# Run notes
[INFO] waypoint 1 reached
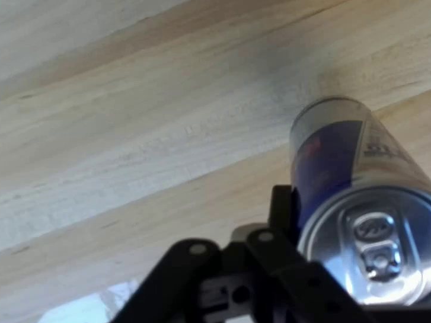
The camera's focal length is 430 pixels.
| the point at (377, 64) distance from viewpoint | 25 cm |
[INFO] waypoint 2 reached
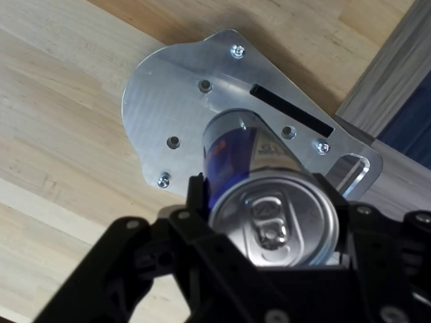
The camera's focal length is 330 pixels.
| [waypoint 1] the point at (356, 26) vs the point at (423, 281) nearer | The point at (423, 281) |
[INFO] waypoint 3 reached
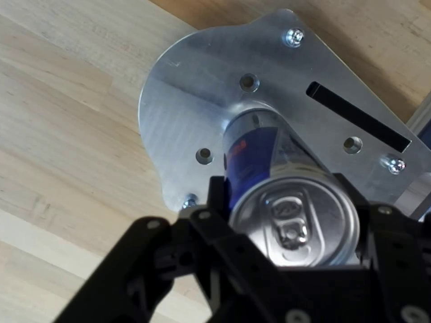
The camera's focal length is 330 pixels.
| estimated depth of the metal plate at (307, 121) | 27 cm |
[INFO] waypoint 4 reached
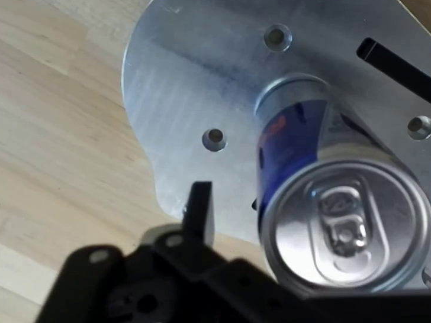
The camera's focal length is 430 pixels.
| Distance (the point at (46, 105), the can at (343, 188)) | 21 cm |
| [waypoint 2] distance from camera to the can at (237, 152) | 16 cm |
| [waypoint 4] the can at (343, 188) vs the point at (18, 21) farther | The point at (18, 21) |
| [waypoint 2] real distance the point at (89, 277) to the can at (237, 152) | 9 cm |
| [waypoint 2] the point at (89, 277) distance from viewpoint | 9 cm |
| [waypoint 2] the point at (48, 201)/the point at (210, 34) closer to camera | The point at (210, 34) |
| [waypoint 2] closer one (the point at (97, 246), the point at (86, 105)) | The point at (97, 246) |
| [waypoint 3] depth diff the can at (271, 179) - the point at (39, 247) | -20 cm |
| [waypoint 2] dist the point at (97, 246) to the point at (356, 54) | 33 cm |
